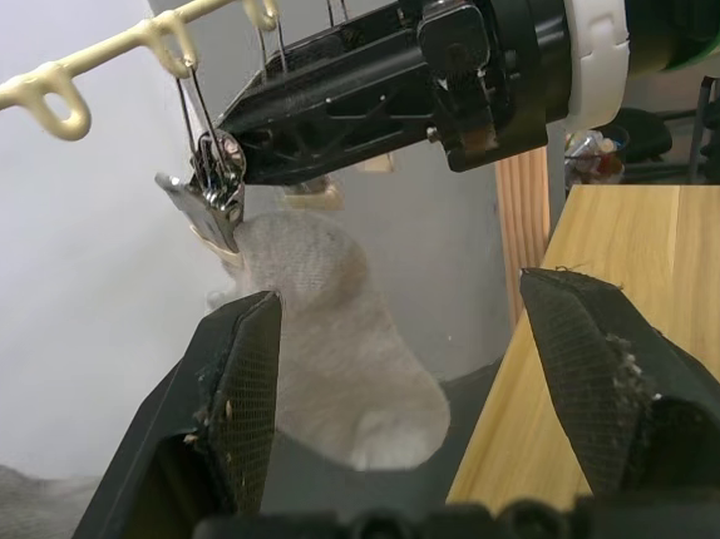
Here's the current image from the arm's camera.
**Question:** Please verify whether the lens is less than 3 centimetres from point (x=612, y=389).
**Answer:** No.

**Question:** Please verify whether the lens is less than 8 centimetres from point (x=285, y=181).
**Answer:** No.

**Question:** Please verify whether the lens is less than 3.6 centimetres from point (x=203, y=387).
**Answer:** No.

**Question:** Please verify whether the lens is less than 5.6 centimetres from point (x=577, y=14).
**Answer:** No.

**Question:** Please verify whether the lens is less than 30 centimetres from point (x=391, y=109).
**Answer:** Yes.

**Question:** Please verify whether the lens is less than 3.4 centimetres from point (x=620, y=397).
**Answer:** No.

